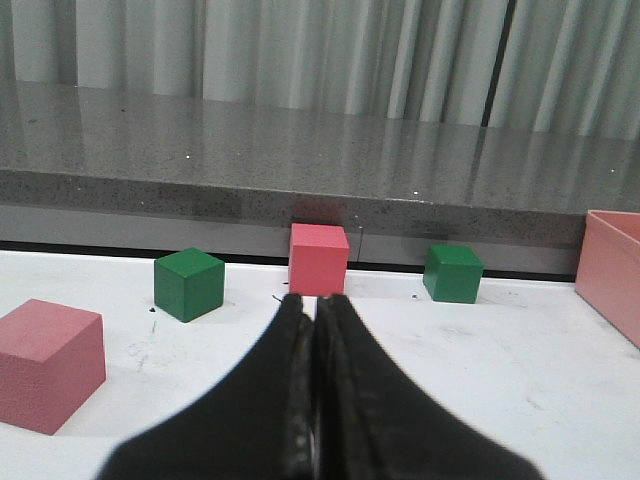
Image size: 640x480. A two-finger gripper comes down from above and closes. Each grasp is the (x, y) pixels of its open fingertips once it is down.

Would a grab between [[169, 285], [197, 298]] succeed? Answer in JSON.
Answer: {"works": false, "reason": "too_narrow"}

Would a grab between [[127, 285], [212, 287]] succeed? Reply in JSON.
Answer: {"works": false, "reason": "finger_hits_object"}

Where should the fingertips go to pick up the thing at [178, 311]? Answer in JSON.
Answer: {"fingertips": [[148, 285], [231, 288]]}

